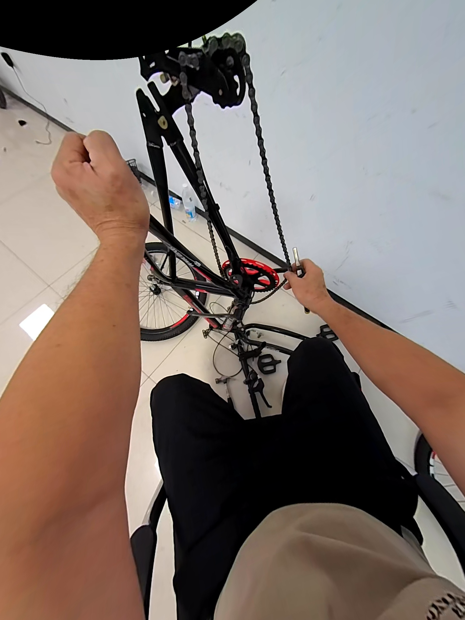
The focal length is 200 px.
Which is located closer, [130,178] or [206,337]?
[130,178]

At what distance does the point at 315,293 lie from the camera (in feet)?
1.417

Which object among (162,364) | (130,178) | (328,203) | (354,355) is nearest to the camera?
(130,178)

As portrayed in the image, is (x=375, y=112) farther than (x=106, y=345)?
Yes

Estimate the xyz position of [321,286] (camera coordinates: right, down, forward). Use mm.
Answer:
(192, -52, 441)

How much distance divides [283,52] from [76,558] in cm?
94.9

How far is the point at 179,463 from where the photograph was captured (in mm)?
412

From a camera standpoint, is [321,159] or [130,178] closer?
[130,178]

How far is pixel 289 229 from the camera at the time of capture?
94.0cm

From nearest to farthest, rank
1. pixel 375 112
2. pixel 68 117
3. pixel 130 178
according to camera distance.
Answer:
pixel 130 178 → pixel 375 112 → pixel 68 117

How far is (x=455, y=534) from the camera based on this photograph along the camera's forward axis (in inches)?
11.82

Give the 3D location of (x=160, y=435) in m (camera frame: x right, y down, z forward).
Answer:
(-0.155, 0.271, 0.443)

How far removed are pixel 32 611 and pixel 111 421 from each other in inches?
3.08

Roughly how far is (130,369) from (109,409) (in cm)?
3.6

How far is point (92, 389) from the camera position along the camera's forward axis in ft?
0.470

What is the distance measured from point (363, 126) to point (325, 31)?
0.224 meters

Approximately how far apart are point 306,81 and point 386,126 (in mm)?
257

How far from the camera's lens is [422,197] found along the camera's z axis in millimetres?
562

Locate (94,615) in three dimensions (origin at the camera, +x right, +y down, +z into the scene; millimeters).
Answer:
(-66, 147, 99)

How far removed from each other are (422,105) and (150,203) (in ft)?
4.719

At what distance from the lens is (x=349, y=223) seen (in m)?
0.781

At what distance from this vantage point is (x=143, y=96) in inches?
10.29

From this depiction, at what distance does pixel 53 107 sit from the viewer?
156.1 centimetres
